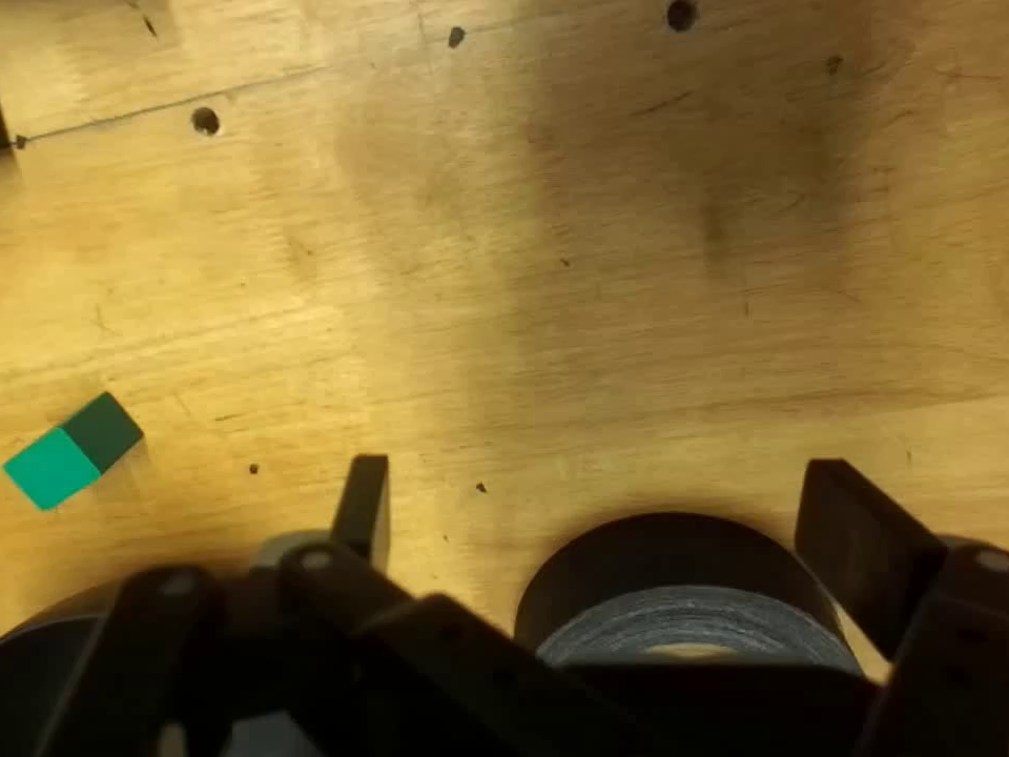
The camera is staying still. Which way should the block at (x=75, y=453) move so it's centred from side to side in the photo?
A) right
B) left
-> A
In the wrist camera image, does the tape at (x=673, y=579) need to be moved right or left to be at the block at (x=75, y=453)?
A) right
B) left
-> B
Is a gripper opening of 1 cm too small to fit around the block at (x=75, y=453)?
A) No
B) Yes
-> B
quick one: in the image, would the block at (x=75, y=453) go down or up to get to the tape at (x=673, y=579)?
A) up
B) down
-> B
